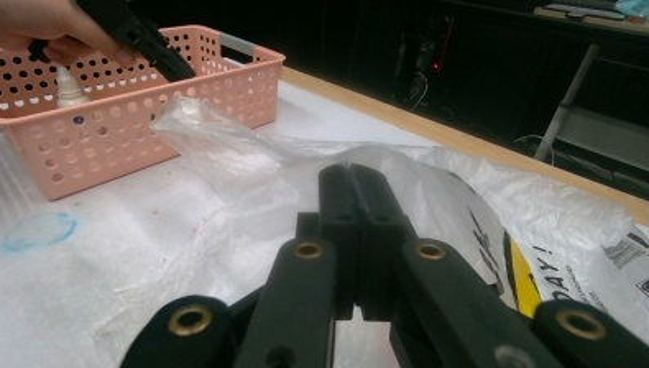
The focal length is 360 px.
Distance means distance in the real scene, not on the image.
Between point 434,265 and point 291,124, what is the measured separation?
1.351 feet

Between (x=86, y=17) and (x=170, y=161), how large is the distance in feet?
0.483

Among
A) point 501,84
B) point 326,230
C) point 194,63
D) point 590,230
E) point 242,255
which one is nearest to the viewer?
point 326,230

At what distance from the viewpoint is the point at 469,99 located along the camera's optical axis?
5.767 feet

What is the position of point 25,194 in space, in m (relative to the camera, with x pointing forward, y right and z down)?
(0.317, -0.271, 0.010)

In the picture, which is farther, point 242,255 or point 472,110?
point 472,110

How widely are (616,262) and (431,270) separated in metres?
0.299

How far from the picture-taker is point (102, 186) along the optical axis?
13.15 inches

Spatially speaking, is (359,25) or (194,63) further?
(359,25)

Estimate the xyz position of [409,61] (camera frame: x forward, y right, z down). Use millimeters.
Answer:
(1833, 437, -628)

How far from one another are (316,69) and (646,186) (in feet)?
4.503

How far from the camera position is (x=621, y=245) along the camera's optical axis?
0.283 metres

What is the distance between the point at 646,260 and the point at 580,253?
4.3cm

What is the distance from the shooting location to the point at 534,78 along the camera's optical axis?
1.486 metres

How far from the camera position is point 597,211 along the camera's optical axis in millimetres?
315

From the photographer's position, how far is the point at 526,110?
5.106 feet

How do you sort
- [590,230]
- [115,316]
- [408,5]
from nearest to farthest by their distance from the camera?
[115,316]
[590,230]
[408,5]

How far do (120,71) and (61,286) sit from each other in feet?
1.172

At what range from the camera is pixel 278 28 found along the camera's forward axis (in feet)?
4.605

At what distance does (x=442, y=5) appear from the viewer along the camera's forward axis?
39.70 inches

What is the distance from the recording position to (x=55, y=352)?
0.678ft

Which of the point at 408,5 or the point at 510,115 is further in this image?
the point at 510,115

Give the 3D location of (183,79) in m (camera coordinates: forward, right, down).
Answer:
(0.387, -0.154, -0.114)
